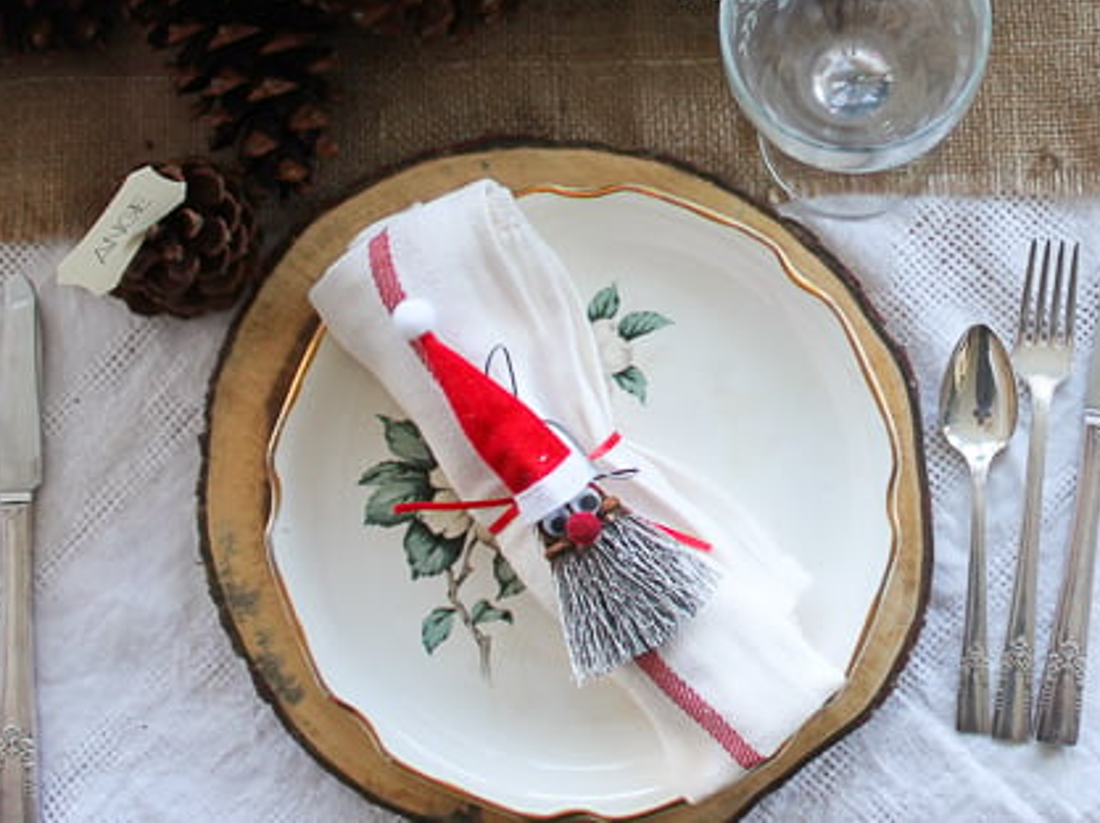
Query: The silver spoon is less than 1.5 m from camera, true? Yes or no?
Result: yes
Query: If I'm looking through this camera, how far away is the silver dinner knife at 1093,473 in metres? Answer in a sentence.
Result: Relative to the camera, the silver dinner knife at 1093,473 sits at a depth of 0.855 m.
Query: Give me the direct distance from the silver spoon at 977,447 to the silver dinner knife at 1093,473. Report lengths in metres. Answer in a sentence.
Result: Measured in 3D, the distance from the silver spoon at 977,447 to the silver dinner knife at 1093,473 is 0.049 m.
Query: The white cloth napkin at 571,389 is less than 1 m from camera, true? Yes or no?
Result: yes
Query: What's the distance from my viewpoint to the point at 1,265 in metres? Tell me briefly.
Result: The camera depth at the point at 1,265 is 0.846 m.
Query: Distance between the white cloth napkin at 571,389 and the silver fork at 1043,381 please
Report lengths in metres. Answer in a sentence.
Result: Going straight from the white cloth napkin at 571,389 to the silver fork at 1043,381 covers 0.193 m.
